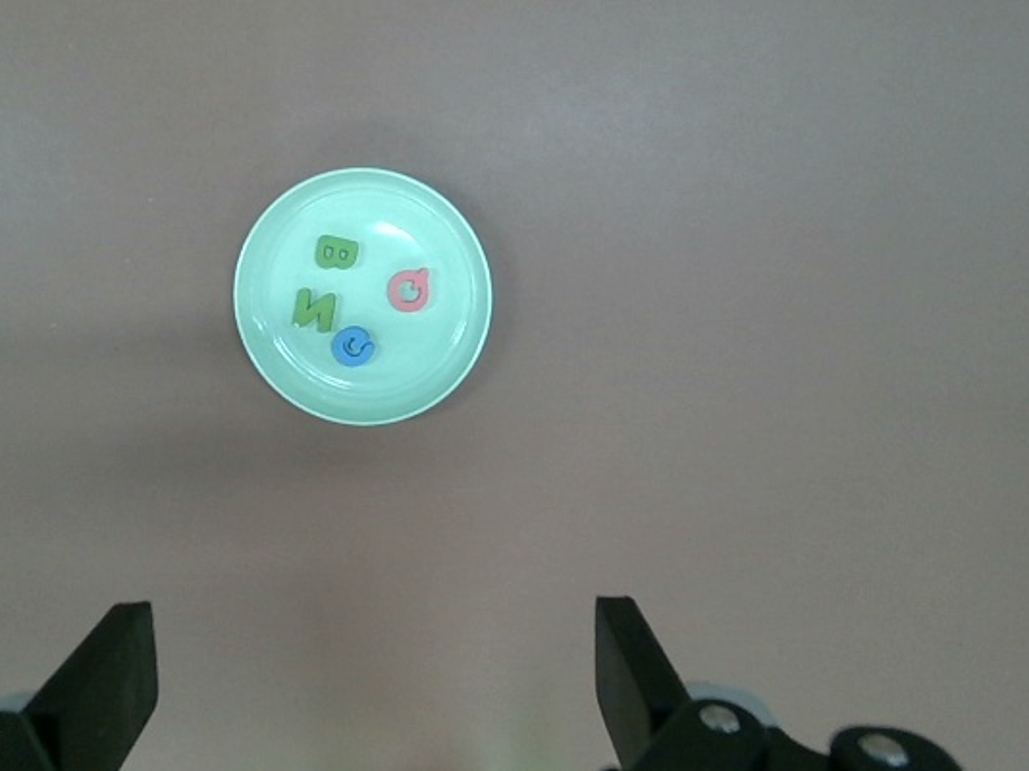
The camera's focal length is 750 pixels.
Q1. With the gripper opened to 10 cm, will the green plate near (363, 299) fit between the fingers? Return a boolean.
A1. false

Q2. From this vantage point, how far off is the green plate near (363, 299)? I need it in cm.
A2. 59.2 cm

